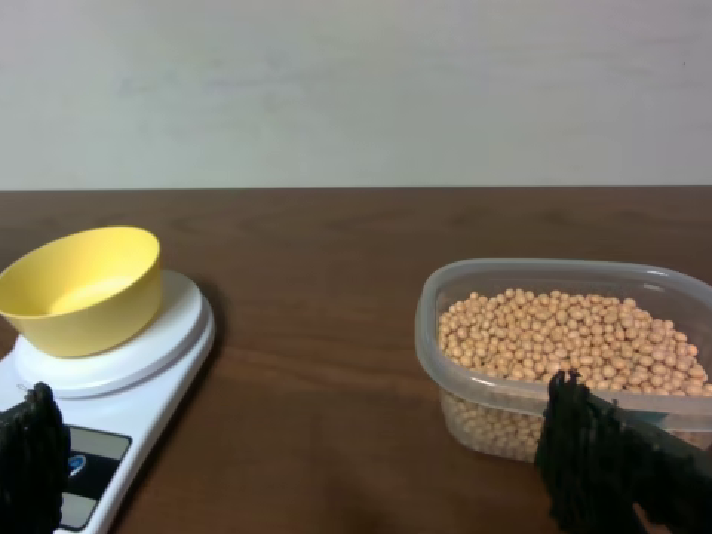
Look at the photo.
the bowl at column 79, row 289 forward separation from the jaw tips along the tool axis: 0.27 m
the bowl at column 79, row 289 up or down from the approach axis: down
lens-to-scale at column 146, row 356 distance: 0.32 m
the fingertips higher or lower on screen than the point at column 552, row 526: higher
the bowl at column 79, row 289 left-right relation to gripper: left
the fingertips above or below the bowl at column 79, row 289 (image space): below
